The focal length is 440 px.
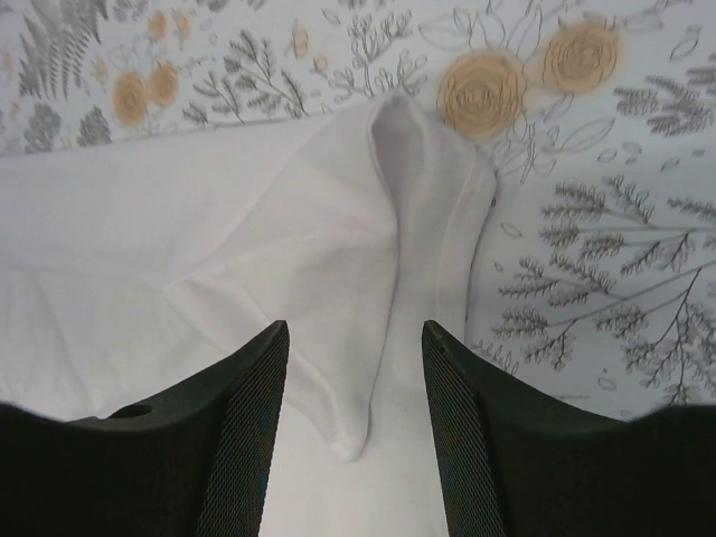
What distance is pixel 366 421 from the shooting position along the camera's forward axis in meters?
0.250

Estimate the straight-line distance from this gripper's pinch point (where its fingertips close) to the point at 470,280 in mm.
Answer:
82

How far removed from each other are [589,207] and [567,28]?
7.2 centimetres

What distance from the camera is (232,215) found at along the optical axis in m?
0.282

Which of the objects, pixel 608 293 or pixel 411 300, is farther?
pixel 411 300

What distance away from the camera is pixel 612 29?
0.166 m

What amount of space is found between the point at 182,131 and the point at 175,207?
53 millimetres

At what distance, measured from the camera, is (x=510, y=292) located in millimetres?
199

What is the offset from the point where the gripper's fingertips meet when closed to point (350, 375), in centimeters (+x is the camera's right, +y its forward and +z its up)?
(-0.3, 10.2, -3.9)

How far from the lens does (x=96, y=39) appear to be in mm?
331

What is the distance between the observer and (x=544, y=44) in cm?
17.8

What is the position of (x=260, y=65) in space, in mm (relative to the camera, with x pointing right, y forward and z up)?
(-57, 254, 121)

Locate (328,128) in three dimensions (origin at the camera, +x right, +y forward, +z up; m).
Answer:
(-0.016, 0.233, 0.077)

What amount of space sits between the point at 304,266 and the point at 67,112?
0.898 ft

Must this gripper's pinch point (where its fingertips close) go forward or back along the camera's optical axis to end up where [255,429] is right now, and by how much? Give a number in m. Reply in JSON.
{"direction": "back", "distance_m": 0.051}

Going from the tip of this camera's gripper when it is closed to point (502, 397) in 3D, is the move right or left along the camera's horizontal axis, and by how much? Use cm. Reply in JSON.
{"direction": "right", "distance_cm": 2.9}

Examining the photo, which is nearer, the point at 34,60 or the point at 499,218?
the point at 499,218

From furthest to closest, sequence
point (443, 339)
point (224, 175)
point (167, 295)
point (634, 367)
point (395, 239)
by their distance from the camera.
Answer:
point (167, 295), point (224, 175), point (395, 239), point (634, 367), point (443, 339)

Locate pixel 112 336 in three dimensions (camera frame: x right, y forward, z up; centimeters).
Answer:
(-21.2, 37.7, -5.4)

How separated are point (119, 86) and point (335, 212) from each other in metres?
0.214

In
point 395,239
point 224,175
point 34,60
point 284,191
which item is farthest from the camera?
point 34,60

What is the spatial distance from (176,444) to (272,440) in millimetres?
58

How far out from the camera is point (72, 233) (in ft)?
1.274

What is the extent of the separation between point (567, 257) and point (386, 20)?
14.0 centimetres

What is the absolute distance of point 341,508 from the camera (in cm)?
26.9

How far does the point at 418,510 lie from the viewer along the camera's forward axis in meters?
0.240

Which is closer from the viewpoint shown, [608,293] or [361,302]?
[608,293]
